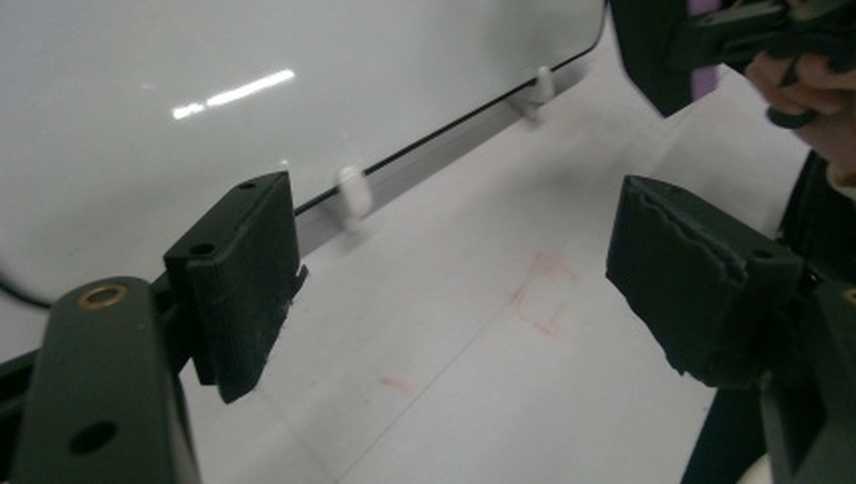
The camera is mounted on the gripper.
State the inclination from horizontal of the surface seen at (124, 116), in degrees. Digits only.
50

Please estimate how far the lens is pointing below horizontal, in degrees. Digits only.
52

